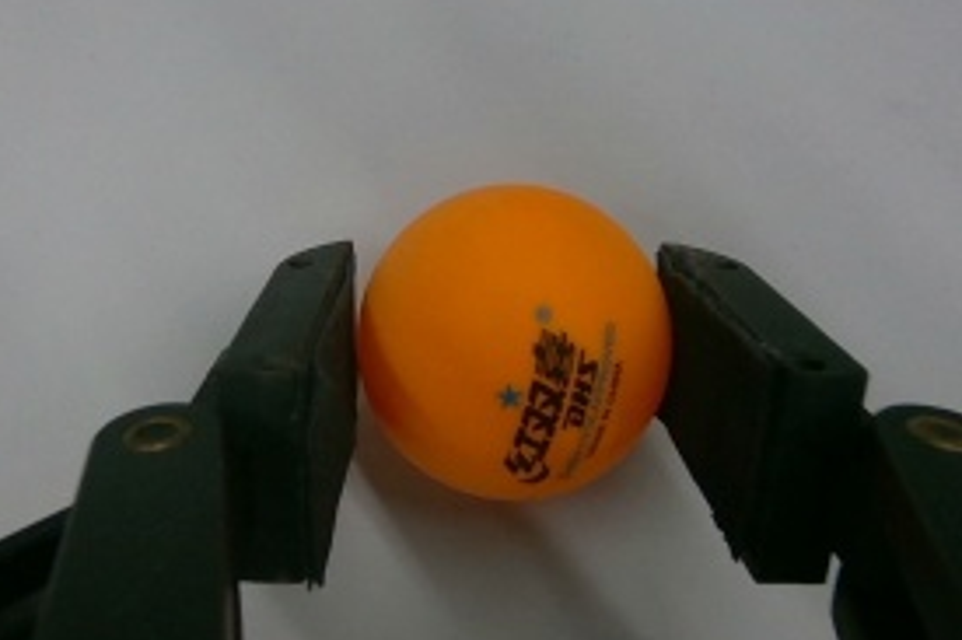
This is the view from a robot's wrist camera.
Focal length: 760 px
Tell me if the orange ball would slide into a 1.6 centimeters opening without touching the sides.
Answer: No
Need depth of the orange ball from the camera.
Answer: 7.3 centimeters
